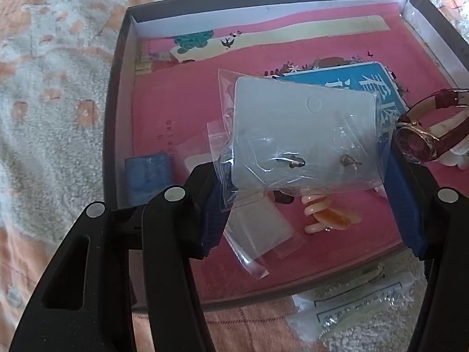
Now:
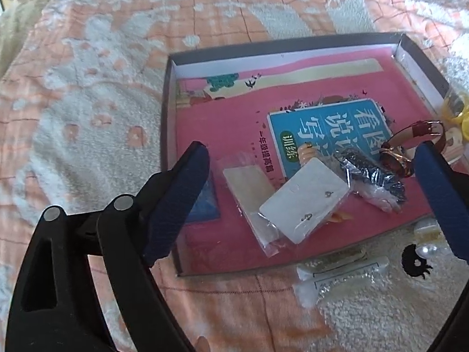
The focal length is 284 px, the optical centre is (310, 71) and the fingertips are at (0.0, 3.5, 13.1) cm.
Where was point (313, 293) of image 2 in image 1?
[316, 326]
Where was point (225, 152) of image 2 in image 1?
[191, 132]
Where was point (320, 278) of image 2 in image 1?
[324, 308]
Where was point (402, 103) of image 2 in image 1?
[415, 69]
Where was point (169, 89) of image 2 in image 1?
[125, 51]
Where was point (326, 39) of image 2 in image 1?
out of view
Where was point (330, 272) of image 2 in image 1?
[338, 298]
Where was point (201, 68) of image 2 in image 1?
[167, 24]
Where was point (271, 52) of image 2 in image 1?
[253, 4]
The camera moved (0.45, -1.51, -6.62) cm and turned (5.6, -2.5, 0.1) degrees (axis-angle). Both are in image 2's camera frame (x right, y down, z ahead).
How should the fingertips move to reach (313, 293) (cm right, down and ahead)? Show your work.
Match in image 1: (316, 326)
Lens distortion: too large to triangulate
Depth ~ 15.4 cm
Right of the camera ~ 0.3 cm
Down from the camera ~ 15.5 cm
From the fingertips = (right, down, depth) - fingertips = (0.3, 15.5, 15.4) - (0.0, 3.5, 13.1) = (0.3, 12.0, 2.3) cm
Between the fingers? no
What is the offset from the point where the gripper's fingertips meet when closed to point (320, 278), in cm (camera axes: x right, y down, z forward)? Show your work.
Match in image 1: (324, 308)
Lens distortion: too large to triangulate
Depth ~ 16.2 cm
Right of the camera ~ 0.7 cm
Down from the camera ~ 14.7 cm
From the fingertips = (right, down, depth) - fingertips = (0.7, 14.7, 16.2) - (0.0, 3.5, 13.1) = (0.7, 11.2, 3.1) cm
Between the fingers? no
